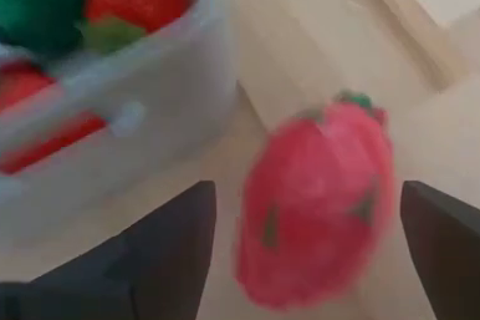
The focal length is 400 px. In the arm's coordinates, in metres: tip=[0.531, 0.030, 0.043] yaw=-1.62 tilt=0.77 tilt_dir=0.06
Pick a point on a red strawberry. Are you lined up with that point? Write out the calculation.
Red strawberry: at (315, 212)
Where the gripper would land if lowered vertically: (316, 193)
Gap right in the picture ≈ -0.001 m
Gap up in the picture ≈ -0.005 m
Picture right, in the arm's axes = (cos(yaw), sin(yaw)) = (cos(-1.62), sin(-1.62)) = (-0.049, -0.999)
Picture up, in the arm's axes = (-sin(yaw), cos(yaw)) = (0.999, -0.049)
Move = gap right · picture right + gap up · picture up = -0.001 · (-0.049, -0.999) + (-0.005) · (0.999, -0.049) = (-0.005, 0.001) m
Goal = tip + move = (0.531, 0.030) + (-0.005, 0.001) = (0.526, 0.031) m
Length of the move = √((-0.005)² + 0.001²) = 0.005 m
Lined up (within 0.02 m)? 0.005 < 0.02, so yes
